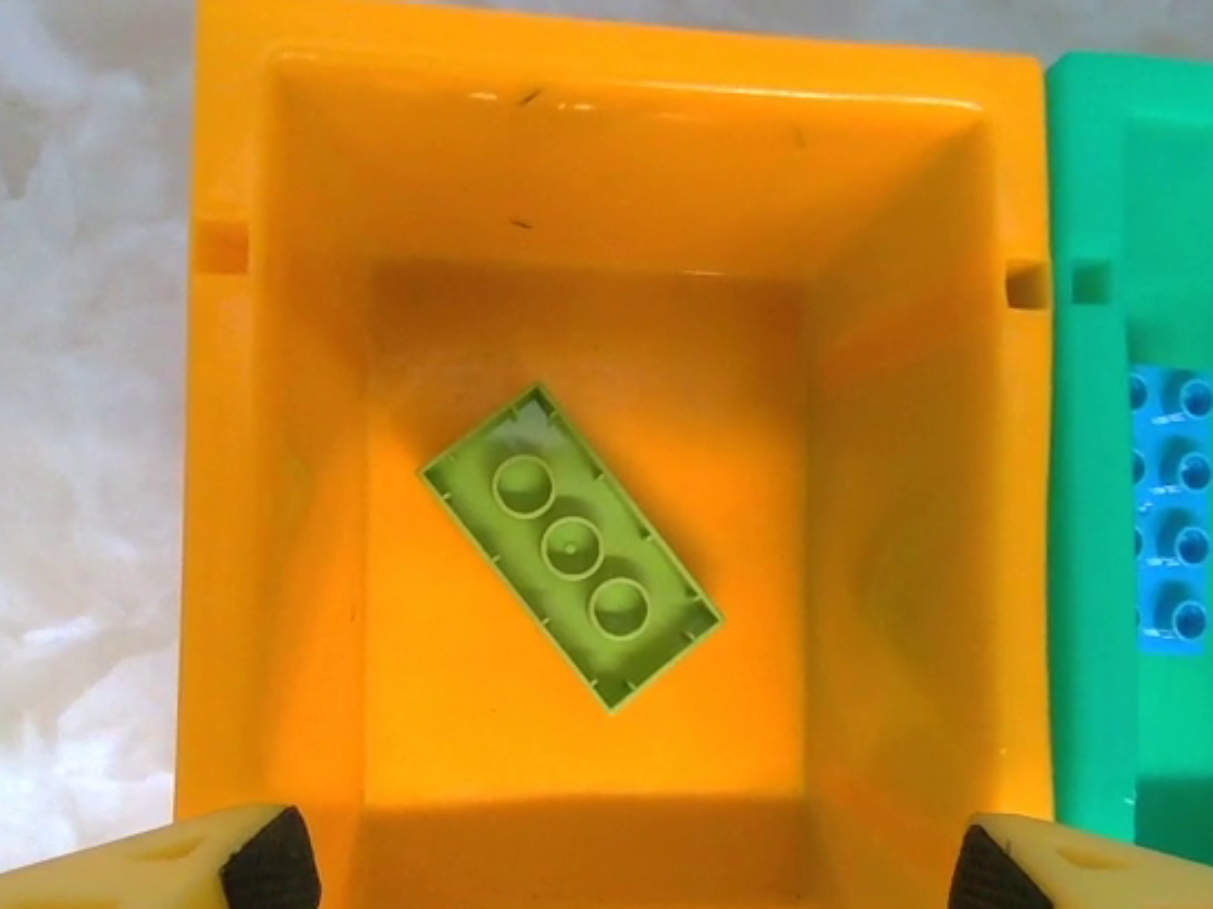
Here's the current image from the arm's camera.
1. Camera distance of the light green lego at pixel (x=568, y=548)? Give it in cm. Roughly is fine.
I'd estimate 18 cm.
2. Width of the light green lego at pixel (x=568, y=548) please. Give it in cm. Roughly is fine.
I'd estimate 3 cm.
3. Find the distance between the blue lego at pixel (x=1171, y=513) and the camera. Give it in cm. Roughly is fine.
19 cm, roughly.
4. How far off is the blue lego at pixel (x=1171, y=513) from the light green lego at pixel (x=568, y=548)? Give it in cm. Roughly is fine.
Approximately 13 cm.
